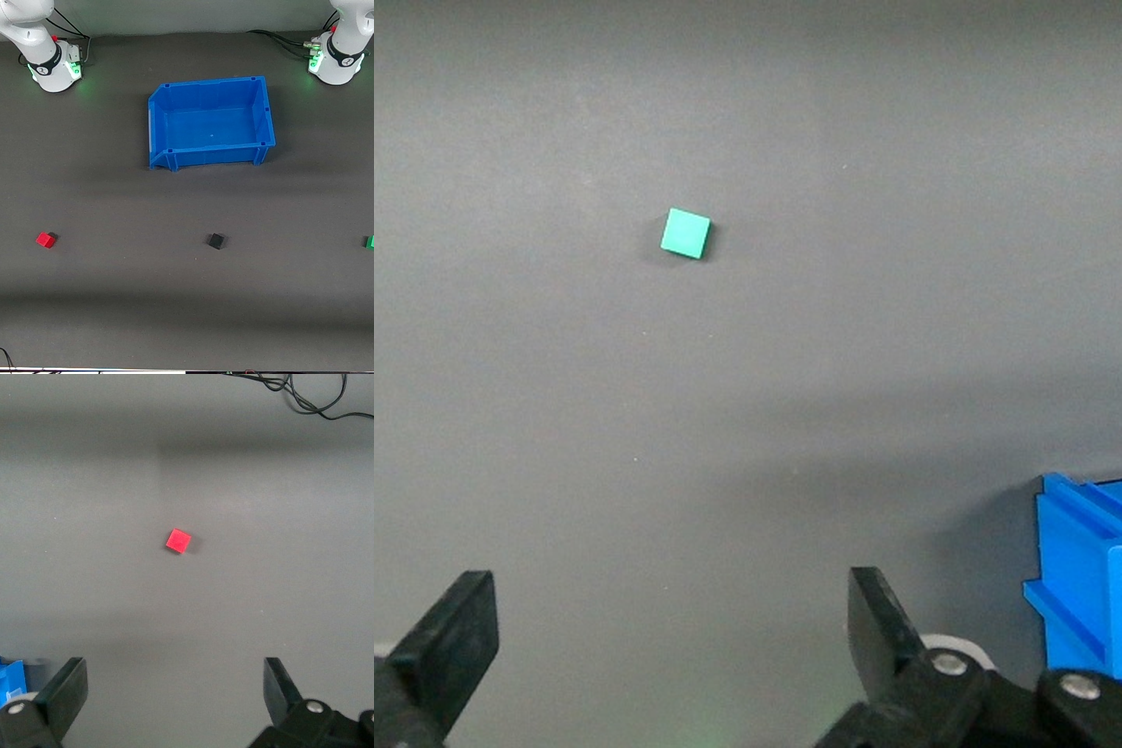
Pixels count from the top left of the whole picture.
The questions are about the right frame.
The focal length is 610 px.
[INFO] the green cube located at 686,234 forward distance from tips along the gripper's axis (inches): 15.4
